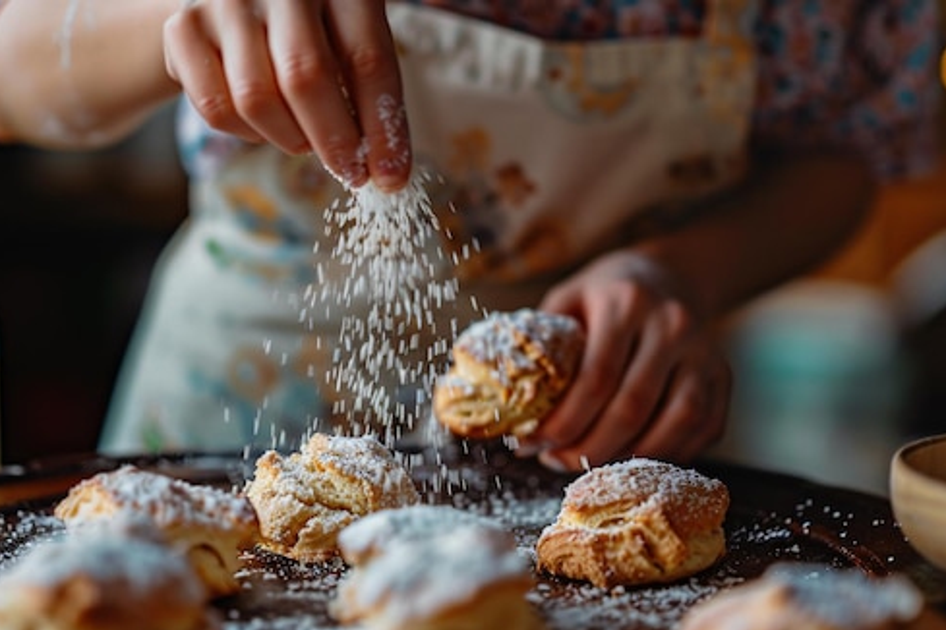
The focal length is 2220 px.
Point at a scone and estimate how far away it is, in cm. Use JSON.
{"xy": [175, 516], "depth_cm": 93.5}
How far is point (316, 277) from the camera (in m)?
1.334
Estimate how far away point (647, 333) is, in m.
1.158
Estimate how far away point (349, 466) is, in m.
1.025
